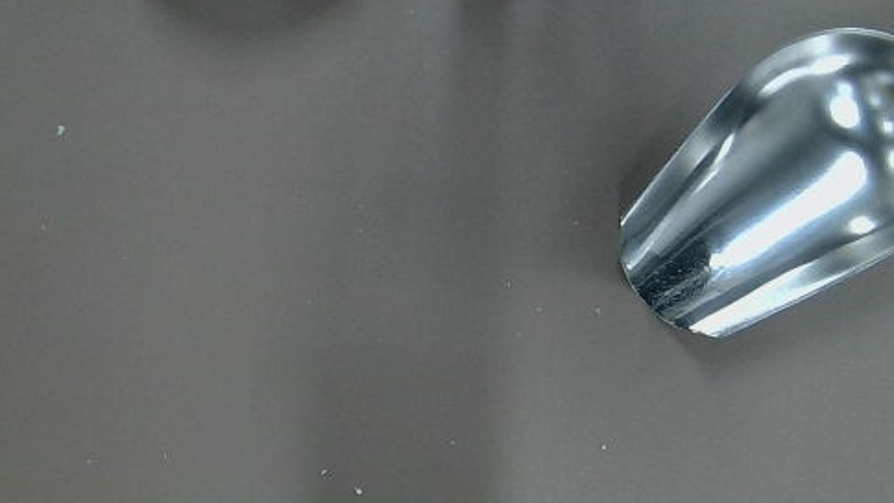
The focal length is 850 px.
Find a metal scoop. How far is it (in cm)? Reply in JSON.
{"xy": [830, 158], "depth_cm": 36.8}
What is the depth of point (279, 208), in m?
0.431
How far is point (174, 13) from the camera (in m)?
0.450
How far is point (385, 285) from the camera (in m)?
0.418
